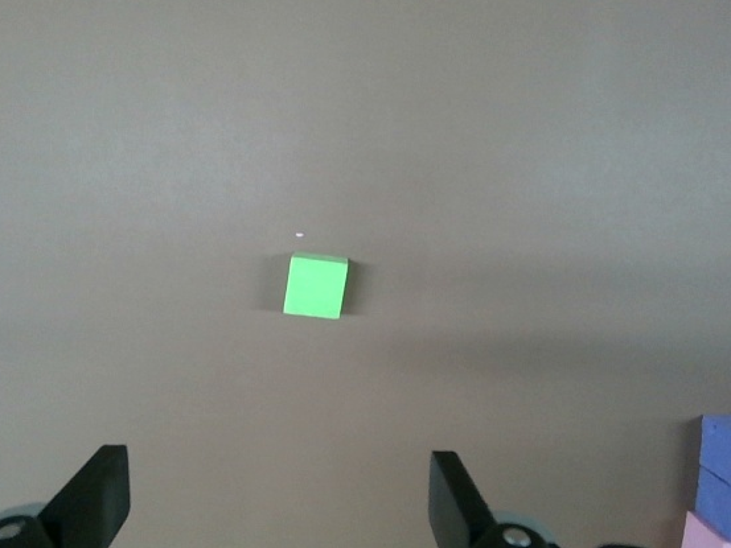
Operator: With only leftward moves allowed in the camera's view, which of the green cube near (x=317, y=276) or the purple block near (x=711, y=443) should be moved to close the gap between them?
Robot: the purple block
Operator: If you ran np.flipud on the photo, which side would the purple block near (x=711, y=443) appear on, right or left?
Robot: right
